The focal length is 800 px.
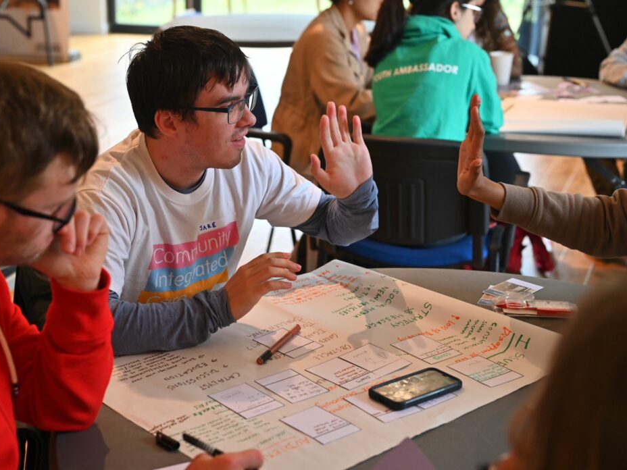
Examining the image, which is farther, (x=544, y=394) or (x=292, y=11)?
(x=292, y=11)

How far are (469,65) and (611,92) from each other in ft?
4.05

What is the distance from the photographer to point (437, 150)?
2.34 metres

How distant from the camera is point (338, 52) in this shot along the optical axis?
10.4 ft

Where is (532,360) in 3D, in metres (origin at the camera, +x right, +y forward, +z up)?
(0.37, 1.35, -0.21)

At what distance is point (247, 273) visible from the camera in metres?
1.42

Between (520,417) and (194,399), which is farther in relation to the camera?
(194,399)

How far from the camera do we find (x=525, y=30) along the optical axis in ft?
21.9

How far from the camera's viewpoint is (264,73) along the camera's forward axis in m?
8.19

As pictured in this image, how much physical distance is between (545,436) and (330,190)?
1179 mm

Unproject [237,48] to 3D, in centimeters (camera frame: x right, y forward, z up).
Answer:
(-16, 168, 39)

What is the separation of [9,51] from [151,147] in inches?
322

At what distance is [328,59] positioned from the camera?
3142mm

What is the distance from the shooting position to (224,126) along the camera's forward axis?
5.50 ft

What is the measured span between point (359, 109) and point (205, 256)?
1617 millimetres

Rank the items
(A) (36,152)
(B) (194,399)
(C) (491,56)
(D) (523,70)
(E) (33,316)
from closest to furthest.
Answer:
(A) (36,152) < (B) (194,399) < (E) (33,316) < (C) (491,56) < (D) (523,70)

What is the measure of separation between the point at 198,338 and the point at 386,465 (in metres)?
0.46

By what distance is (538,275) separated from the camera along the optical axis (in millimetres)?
3687

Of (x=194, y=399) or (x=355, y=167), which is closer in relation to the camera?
(x=194, y=399)

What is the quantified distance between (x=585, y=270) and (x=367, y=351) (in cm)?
275

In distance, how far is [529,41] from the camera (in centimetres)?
680

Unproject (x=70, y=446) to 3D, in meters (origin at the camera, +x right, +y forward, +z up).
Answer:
(-0.33, 1.10, -0.29)

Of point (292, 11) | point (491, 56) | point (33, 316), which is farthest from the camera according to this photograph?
point (292, 11)
